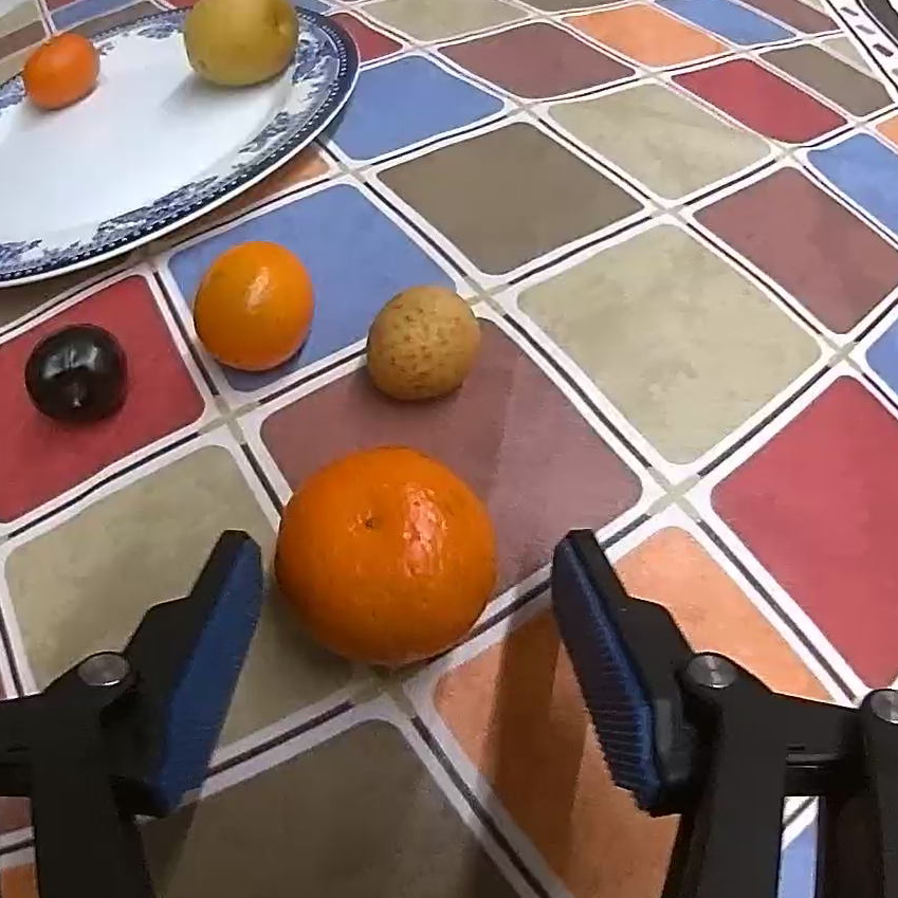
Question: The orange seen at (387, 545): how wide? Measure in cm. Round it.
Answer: 4 cm

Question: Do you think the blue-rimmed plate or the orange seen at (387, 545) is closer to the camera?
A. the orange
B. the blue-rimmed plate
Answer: A

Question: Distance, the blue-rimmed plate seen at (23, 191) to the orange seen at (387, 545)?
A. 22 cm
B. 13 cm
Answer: A

